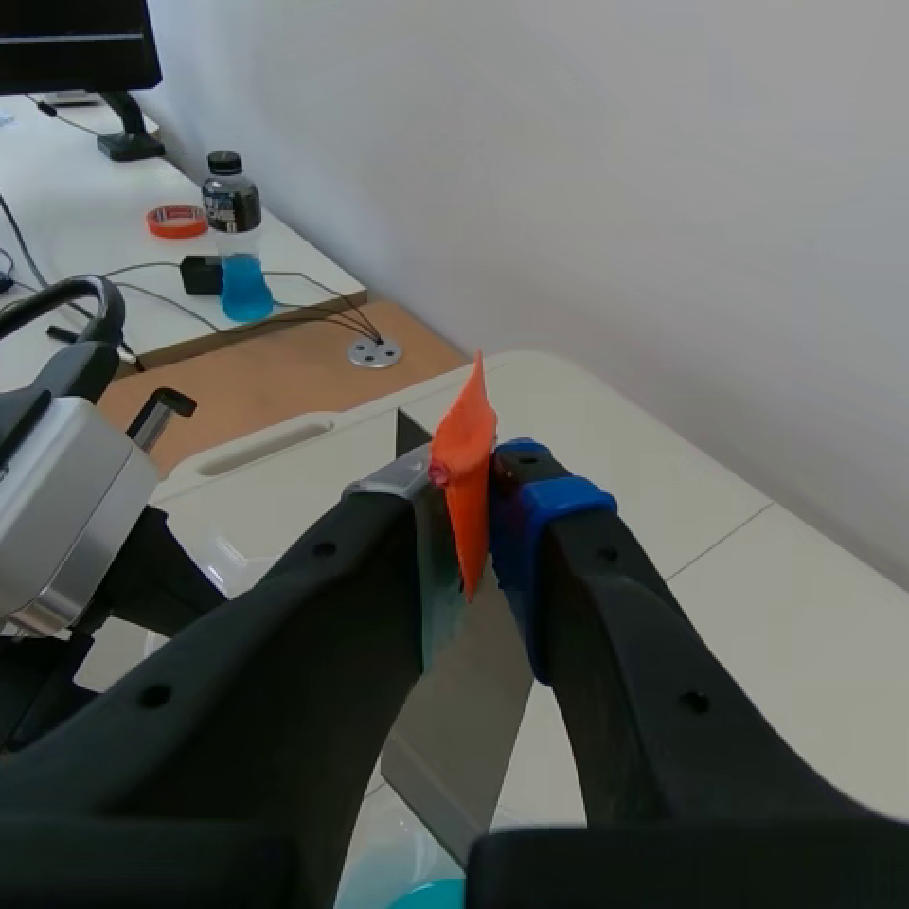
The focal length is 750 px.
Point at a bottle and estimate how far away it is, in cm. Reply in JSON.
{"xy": [231, 197], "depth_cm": 93.1}
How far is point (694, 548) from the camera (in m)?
0.52
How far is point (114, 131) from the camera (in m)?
1.49
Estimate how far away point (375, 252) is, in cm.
113.1
